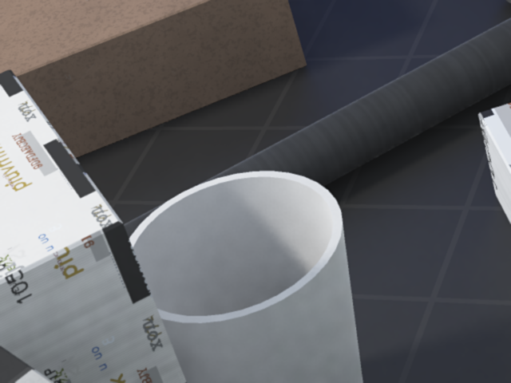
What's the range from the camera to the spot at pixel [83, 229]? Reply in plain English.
The estimated depth of the spot at pixel [83, 229] from the camera is 37.3 cm.
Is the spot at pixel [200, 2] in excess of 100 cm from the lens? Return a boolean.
false
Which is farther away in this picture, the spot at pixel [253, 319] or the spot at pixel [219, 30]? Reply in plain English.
Of the spot at pixel [253, 319] and the spot at pixel [219, 30], the more remote from the camera is the spot at pixel [219, 30].
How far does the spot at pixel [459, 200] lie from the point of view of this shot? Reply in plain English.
From where the picture was taken, the spot at pixel [459, 200] is about 62.9 cm away.
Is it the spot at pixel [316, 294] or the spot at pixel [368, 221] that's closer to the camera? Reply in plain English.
Of the spot at pixel [316, 294] and the spot at pixel [368, 221], nearest the camera position is the spot at pixel [316, 294].
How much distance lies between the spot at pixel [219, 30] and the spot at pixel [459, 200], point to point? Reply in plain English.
The direct distance between the spot at pixel [219, 30] and the spot at pixel [459, 200] works out to 15.0 cm.
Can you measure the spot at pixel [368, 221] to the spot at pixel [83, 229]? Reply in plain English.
Straight-line distance, the spot at pixel [368, 221] to the spot at pixel [83, 229]: 27.4 cm.
